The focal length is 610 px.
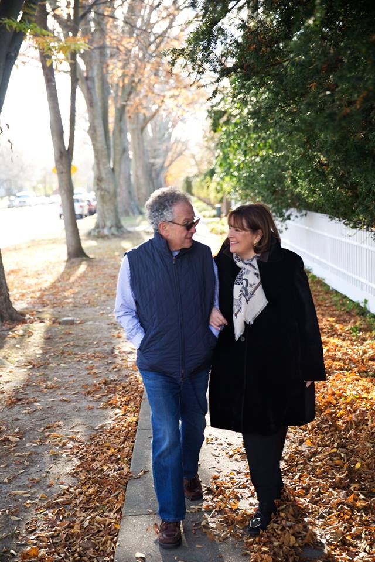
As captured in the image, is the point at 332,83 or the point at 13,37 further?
the point at 13,37

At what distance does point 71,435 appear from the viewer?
18.4 feet

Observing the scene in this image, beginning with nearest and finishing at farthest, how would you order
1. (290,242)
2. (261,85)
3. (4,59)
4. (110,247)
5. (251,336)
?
(251,336), (261,85), (4,59), (290,242), (110,247)

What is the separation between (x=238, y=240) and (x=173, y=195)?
477mm

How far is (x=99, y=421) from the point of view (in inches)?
235

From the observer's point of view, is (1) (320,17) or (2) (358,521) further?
(2) (358,521)

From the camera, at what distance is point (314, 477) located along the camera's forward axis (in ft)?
14.3

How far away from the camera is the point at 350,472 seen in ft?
14.4

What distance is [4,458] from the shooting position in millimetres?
5191

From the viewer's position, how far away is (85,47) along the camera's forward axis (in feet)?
33.9

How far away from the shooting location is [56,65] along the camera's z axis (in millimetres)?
11516

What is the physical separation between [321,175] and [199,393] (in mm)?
3029

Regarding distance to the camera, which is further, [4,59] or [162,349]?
[4,59]

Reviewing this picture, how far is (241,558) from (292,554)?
288 mm

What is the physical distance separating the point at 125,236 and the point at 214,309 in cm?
2280

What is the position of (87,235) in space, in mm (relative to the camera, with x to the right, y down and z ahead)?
(-4447, -2021, 27188)

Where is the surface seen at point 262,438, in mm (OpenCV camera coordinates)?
(455, 950, 3688)

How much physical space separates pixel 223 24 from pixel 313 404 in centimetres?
256

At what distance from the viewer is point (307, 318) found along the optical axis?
3646mm

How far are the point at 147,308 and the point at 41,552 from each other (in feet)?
5.27

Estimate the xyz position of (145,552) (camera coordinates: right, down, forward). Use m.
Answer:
(-0.25, 1.59, 3.57)

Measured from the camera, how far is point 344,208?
9.20 meters

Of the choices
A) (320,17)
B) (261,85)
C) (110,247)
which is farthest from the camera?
(110,247)
